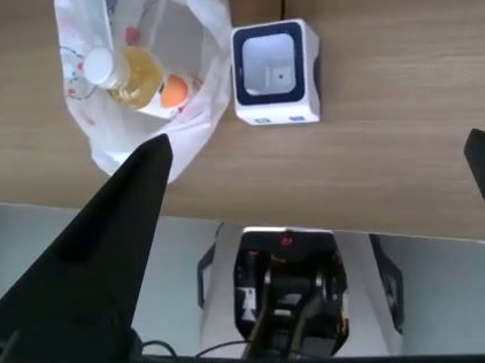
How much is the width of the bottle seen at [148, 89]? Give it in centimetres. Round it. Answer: 6 centimetres
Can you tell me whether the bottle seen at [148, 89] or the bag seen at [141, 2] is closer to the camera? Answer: the bottle
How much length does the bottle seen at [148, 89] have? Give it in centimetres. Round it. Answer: 11 centimetres
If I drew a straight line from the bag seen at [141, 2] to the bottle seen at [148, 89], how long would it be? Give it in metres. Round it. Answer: 0.22 metres
